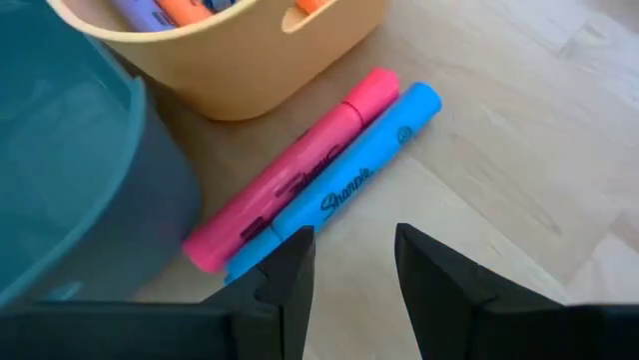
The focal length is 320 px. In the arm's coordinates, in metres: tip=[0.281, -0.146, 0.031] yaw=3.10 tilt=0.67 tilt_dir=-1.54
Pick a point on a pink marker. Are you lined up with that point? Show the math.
Pink marker: pixel (299, 164)
Going straight down, the gripper lands at: (349, 250)
Gap right in the image ≈ -0.022 m
Gap up in the image ≈ 0.037 m
Image right, in the arm's axes = (cos(yaw), sin(yaw)) = (cos(3.10), sin(3.10)) = (-0.999, 0.042)
Image up, in the arm's axes = (-sin(yaw), cos(yaw)) = (-0.042, -0.999)
Move = gap right × image right + gap up × image up = -0.022 × (-0.999, 0.042) + 0.037 × (-0.042, -0.999) = (0.020, -0.038) m
Target = tip + move = (0.281, -0.146) + (0.020, -0.038) = (0.301, -0.184) m
Length of the move = √(0.020² + (-0.038)²) = 0.043 m
Lined up (within 0.02 m)? 0.043 ≥ 0.02, so no
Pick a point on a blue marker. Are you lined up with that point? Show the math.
Blue marker: pixel (343, 185)
Going straight down, the gripper lands at: (349, 250)
Gap right in the image ≈ -0.002 m
Gap up in the image ≈ 0.026 m
Image right, in the arm's axes = (cos(yaw), sin(yaw)) = (cos(3.10), sin(3.10)) = (-0.999, 0.042)
Image up, in the arm's axes = (-sin(yaw), cos(yaw)) = (-0.042, -0.999)
Move = gap right × image right + gap up × image up = -0.002 × (-0.999, 0.042) + 0.026 × (-0.042, -0.999) = (0.001, -0.026) m
Target = tip + move = (0.281, -0.146) + (0.001, -0.026) = (0.282, -0.172) m
Length of the move = √(0.001² + (-0.026)²) = 0.026 m
Lined up (within 0.02 m)? 0.026 ≥ 0.02, so no
